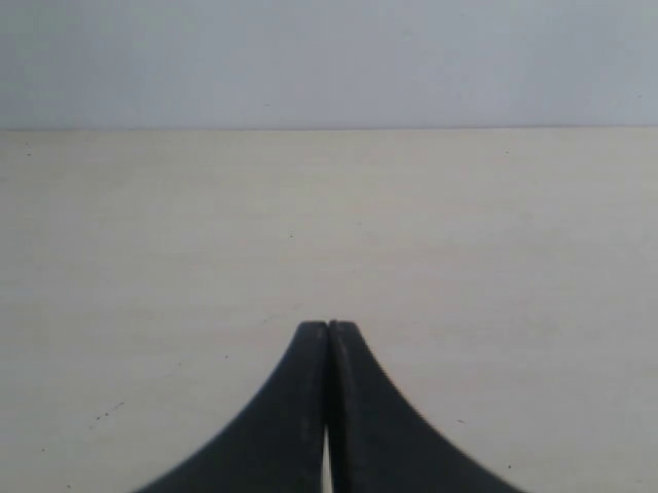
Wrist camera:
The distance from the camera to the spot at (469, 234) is 478 millimetres.
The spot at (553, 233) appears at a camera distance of 482 millimetres.
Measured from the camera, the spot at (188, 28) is 599 millimetres away.
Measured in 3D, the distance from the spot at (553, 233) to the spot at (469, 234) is 80 millimetres.
